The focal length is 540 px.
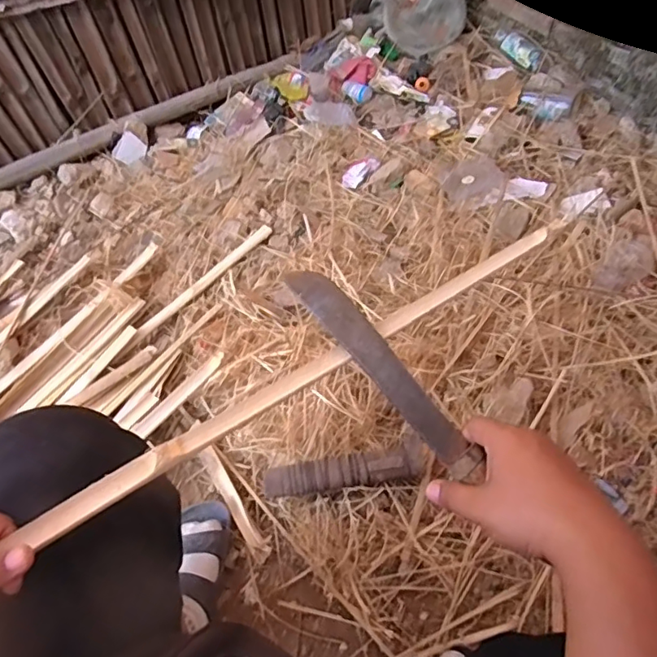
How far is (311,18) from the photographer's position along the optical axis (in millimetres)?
1417

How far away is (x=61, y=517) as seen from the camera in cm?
37.4

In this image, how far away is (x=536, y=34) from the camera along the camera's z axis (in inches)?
51.20

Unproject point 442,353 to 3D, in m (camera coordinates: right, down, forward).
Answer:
(0.184, 0.040, 0.865)

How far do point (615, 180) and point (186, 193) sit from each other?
2.906 ft

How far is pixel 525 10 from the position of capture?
51.88 inches

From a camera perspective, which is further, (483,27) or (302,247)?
(483,27)

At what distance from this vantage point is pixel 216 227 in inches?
43.86

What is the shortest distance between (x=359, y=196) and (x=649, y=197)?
22.10 inches

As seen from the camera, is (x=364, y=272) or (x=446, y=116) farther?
(x=446, y=116)

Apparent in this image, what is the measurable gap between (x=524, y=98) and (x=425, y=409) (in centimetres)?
106.2

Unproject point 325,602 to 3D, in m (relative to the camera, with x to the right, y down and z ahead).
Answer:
(-0.004, 0.372, 0.729)

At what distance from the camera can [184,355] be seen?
0.943m

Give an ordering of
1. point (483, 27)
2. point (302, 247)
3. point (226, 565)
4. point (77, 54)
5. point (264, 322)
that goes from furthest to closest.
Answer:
point (483, 27), point (77, 54), point (302, 247), point (264, 322), point (226, 565)

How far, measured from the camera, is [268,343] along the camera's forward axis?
88.6 cm

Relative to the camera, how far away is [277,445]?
0.831m

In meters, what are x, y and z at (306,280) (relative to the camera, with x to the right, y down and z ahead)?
(-0.020, -0.043, 0.485)

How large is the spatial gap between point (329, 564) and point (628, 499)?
1.419 ft

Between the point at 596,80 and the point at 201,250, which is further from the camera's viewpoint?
the point at 596,80

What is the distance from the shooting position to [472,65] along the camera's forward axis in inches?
52.20

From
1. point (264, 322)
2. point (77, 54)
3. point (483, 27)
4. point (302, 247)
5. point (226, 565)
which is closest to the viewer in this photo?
point (226, 565)

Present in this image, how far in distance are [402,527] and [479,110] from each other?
94.5 centimetres

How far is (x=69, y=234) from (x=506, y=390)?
3.024 ft
